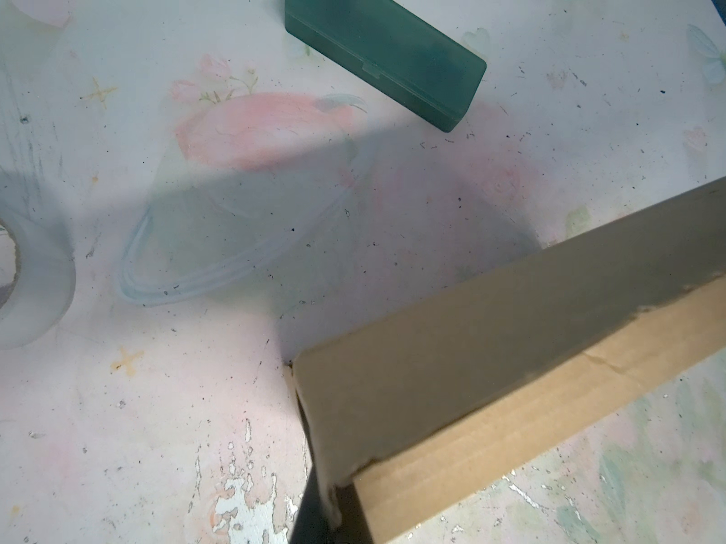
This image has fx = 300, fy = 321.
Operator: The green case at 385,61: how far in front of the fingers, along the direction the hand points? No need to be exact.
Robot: 29 centimetres.
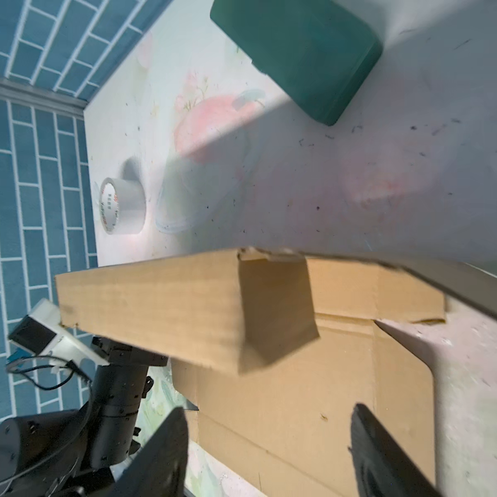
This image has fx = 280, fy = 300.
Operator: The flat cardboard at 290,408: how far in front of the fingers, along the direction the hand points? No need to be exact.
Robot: 14 centimetres.
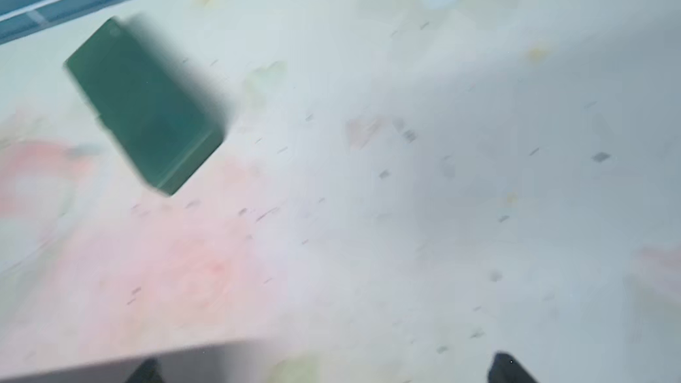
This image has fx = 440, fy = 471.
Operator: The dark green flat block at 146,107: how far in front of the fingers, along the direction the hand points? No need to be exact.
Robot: 28 centimetres.
